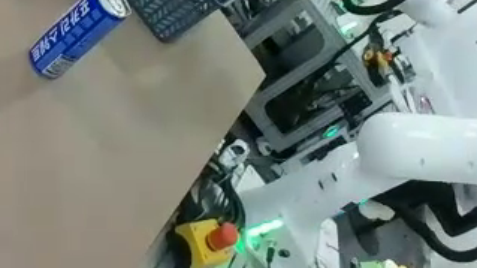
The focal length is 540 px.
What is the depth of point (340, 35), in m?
2.512
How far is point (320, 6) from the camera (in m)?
2.558
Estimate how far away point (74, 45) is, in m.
0.601
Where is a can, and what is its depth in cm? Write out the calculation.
Location: (100, 8)
Endpoints: (62, 14), (93, 45)
Size in pixels = √((93 - 62)² + (45 - 14)²) = 44 px
Physical size ≈ 5.0 cm
Depth = focal length · physical size / size in pixels = 540 · 5.0 / 44 = 61.4 cm
